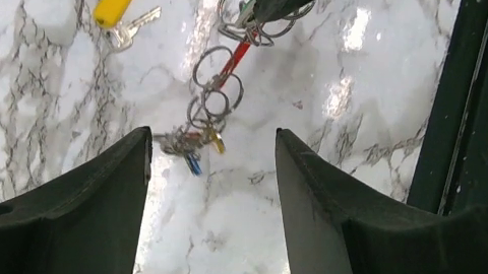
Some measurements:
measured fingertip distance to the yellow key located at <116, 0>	22 cm
